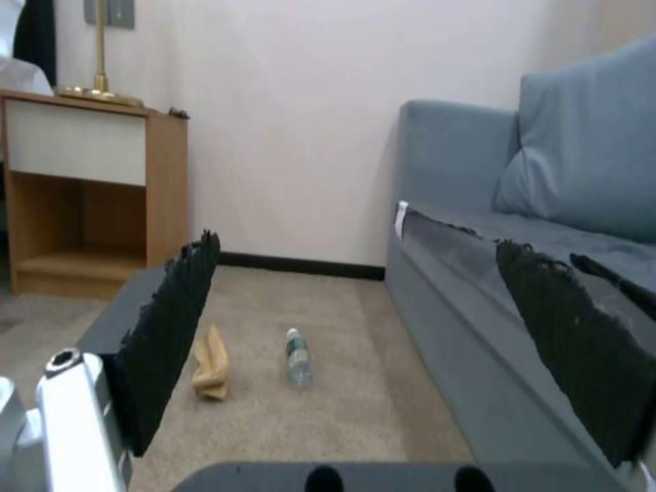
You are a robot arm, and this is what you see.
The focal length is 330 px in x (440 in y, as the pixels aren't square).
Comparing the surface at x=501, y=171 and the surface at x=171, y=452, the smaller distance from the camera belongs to the surface at x=171, y=452.
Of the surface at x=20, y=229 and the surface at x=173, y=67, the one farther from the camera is the surface at x=173, y=67.
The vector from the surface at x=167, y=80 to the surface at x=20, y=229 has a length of 61.9 cm.
